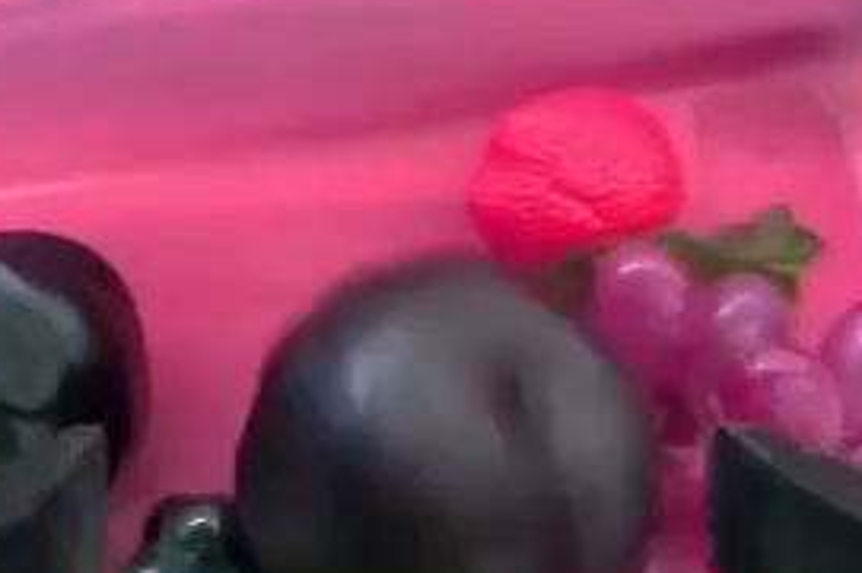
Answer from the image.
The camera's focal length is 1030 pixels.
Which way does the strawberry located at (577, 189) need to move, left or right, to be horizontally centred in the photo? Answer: Left
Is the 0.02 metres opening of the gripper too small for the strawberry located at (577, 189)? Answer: Yep
